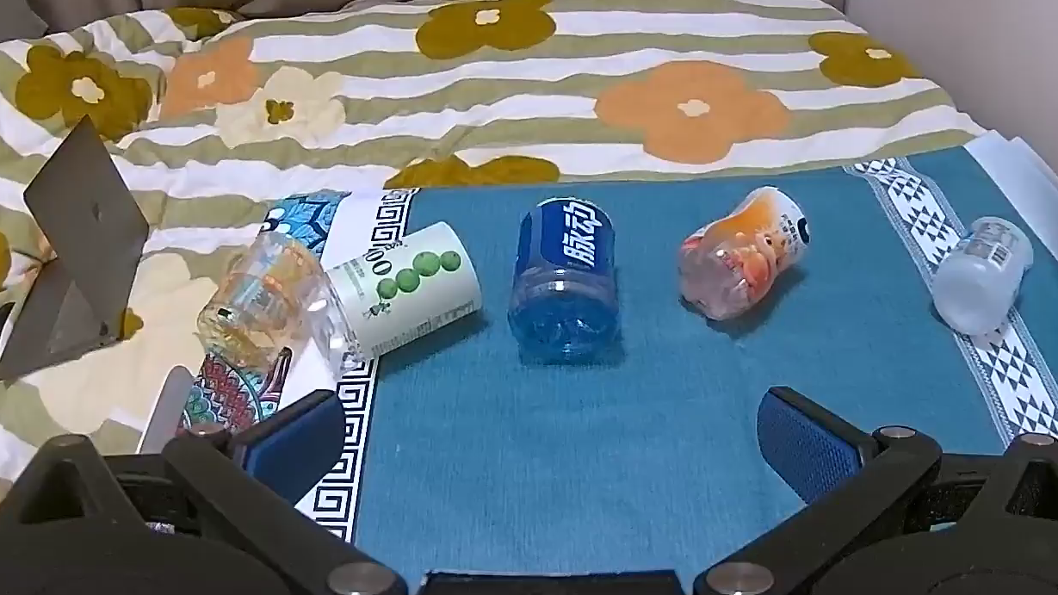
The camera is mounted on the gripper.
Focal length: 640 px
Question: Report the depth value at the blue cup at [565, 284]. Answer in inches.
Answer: Approx. 14.1in

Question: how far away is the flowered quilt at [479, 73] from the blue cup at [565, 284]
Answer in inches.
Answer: Approx. 30.4in

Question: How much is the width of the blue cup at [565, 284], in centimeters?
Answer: Approx. 6.1cm

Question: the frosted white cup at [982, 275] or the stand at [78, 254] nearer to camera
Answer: The frosted white cup

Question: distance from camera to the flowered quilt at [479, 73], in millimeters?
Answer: Approx. 1051mm

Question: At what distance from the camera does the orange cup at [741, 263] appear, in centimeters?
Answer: Approx. 37.2cm

